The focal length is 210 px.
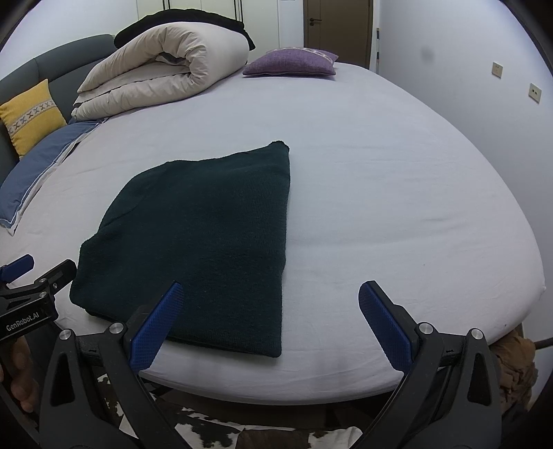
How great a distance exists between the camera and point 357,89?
0.654 metres

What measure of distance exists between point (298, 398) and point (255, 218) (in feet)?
0.594

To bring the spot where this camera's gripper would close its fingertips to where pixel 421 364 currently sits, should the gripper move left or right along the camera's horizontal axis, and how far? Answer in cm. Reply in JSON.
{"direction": "right", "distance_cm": 4.8}

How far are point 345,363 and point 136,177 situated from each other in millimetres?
389

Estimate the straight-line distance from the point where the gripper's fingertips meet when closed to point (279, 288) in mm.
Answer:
55

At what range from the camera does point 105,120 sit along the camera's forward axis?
2.430 ft

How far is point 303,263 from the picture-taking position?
0.719 feet

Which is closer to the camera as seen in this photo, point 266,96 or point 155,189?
point 155,189

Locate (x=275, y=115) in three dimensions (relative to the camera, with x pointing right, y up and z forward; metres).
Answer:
(0.008, 0.263, 0.482)

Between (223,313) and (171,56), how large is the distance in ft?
3.192

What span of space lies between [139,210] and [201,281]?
0.479ft

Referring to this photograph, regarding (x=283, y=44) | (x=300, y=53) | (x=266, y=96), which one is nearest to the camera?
(x=266, y=96)

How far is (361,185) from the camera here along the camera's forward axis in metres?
0.294

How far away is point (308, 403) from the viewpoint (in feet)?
0.447

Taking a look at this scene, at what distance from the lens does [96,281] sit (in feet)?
0.559

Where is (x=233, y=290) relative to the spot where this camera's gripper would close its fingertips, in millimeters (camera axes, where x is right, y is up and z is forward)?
(-34, -21, 44)

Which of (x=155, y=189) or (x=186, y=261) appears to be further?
(x=155, y=189)

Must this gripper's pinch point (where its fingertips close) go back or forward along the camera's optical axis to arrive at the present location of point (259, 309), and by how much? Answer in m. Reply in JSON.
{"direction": "forward", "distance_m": 0.035}

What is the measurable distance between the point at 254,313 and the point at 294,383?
0.074 m

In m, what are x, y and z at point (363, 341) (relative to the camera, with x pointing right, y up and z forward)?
(0.084, -0.109, 0.160)

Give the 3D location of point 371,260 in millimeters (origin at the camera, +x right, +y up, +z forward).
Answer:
(109, -42, 214)

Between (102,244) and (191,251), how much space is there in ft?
0.426

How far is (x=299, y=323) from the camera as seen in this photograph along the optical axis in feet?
0.585

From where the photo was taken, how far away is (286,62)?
754mm

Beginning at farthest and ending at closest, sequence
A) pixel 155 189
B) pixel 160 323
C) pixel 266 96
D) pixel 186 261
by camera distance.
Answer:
pixel 266 96
pixel 155 189
pixel 186 261
pixel 160 323

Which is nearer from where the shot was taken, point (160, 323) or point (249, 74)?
point (160, 323)

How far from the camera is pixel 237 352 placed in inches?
6.40
